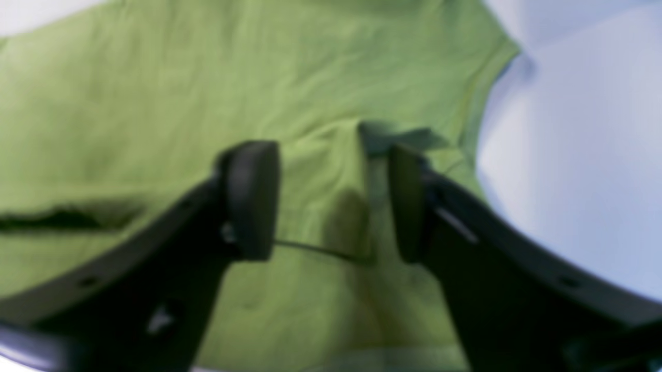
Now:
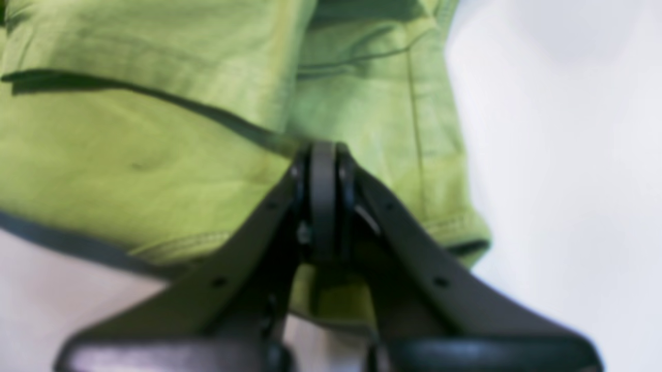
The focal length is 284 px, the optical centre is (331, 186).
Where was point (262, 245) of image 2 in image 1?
on the gripper
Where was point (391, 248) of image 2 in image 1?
on the gripper
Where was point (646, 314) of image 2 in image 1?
out of view
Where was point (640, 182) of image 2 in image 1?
out of view
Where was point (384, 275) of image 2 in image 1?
on the gripper
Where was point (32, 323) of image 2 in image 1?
out of view
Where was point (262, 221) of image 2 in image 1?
on the gripper
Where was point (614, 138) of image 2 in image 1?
out of view
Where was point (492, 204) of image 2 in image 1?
out of view
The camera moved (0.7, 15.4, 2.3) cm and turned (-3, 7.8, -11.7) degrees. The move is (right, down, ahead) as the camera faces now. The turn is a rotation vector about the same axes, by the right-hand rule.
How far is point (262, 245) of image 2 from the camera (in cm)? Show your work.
Same point in image 1: it moves with the camera, so can't triangulate
Depth ≈ 6.9 cm
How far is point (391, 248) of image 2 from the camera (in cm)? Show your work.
Same point in image 1: it moves with the camera, so can't triangulate
Depth ≈ 6.9 cm
